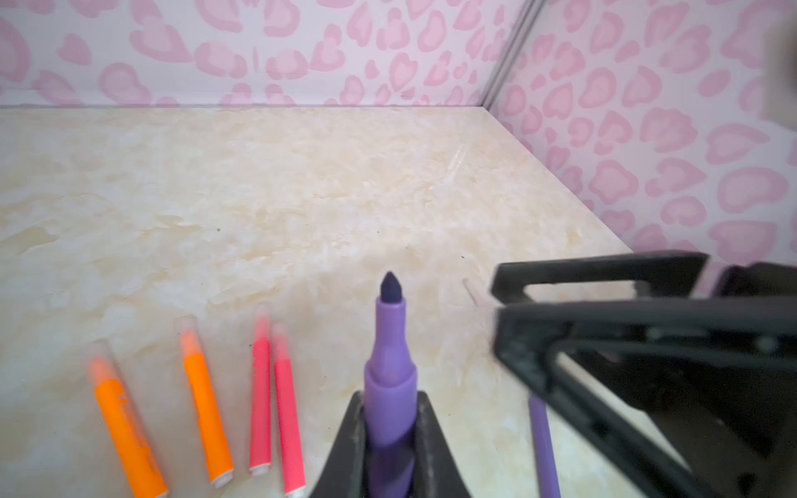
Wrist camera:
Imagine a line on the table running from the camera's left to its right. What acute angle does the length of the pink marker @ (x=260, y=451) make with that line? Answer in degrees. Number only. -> 74
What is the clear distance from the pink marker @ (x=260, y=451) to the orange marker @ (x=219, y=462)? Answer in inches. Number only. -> 0.5
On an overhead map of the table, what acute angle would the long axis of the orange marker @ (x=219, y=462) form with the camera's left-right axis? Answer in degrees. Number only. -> 55
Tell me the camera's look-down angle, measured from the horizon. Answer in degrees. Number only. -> 48
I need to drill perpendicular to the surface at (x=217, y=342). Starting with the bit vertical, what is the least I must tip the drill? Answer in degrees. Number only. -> 0
